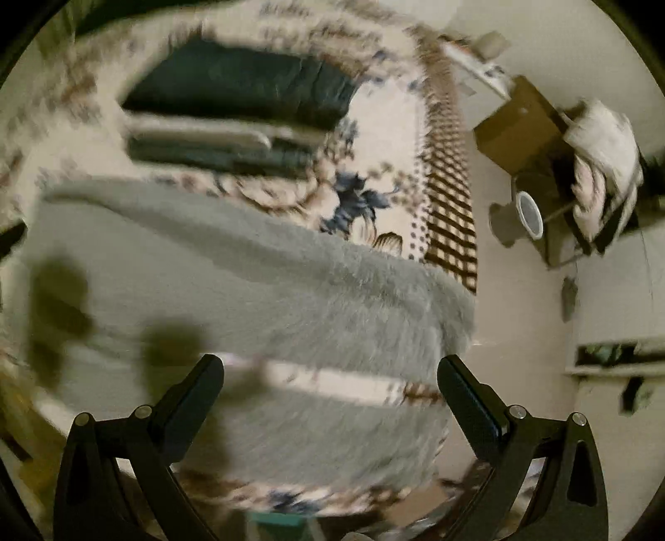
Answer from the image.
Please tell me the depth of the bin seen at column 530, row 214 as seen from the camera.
0.964m.

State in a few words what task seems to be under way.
Folding laundry on a bed

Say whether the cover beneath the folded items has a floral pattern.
Yes, it has flowers

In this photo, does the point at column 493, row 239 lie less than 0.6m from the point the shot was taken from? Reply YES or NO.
NO.

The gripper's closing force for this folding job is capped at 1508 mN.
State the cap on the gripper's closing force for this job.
1508 mN

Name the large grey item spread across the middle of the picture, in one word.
Towel

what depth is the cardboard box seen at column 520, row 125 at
1.002m.

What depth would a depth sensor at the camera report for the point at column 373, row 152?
0.391m.

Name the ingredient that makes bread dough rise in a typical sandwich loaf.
Yeast

